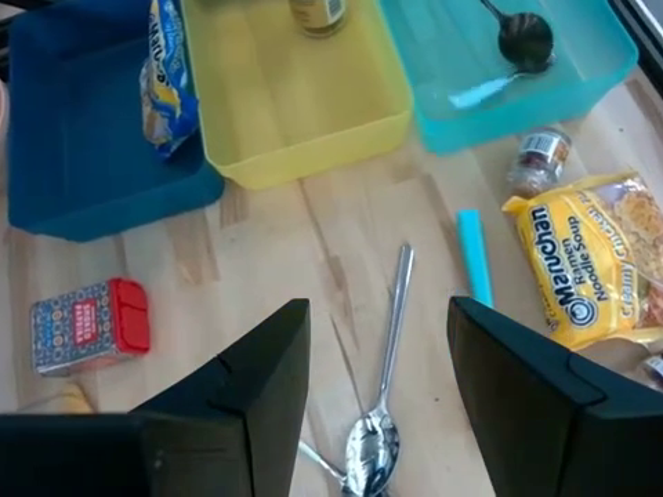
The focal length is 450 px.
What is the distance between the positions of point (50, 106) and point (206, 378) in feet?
1.807

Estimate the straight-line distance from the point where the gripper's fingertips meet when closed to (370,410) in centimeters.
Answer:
28.3

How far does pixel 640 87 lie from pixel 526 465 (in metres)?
0.472

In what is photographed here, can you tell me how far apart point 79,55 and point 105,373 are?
374 mm

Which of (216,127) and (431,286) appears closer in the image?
(431,286)

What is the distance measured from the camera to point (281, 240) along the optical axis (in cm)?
42.6

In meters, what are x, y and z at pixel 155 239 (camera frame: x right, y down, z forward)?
(-0.173, -0.009, 0.448)

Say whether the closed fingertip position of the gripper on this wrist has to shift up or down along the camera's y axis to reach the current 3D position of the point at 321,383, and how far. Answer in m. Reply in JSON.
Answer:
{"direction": "down", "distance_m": 0.096}

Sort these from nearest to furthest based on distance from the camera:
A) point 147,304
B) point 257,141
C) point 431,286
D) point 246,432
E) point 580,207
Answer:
point 246,432 → point 580,207 → point 431,286 → point 147,304 → point 257,141

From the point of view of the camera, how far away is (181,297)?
42.4cm

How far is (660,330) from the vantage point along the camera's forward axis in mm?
320

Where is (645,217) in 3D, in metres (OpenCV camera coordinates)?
(0.244, -0.024, 0.338)

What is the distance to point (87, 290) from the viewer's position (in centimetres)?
39.2

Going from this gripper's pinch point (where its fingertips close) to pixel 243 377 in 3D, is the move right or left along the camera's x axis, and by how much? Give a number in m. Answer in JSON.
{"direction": "left", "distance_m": 0.027}

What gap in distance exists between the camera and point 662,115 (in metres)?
0.404

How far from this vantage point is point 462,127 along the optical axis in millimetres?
383

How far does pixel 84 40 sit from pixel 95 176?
0.171 metres

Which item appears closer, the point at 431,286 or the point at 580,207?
the point at 580,207

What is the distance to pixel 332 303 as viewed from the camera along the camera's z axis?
400 mm

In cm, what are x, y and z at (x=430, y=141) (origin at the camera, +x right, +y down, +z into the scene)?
(9.0, -9.7, 40.4)

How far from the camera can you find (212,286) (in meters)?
0.423

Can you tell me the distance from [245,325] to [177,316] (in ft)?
0.216

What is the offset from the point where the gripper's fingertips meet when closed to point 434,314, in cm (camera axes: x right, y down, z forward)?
(7.4, 3.8, 27.4)

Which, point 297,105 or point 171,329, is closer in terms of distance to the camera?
point 171,329

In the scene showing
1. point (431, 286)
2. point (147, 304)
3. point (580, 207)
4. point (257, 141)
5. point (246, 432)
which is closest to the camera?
point (246, 432)

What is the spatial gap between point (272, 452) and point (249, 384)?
0.015 metres

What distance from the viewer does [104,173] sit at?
0.482 metres
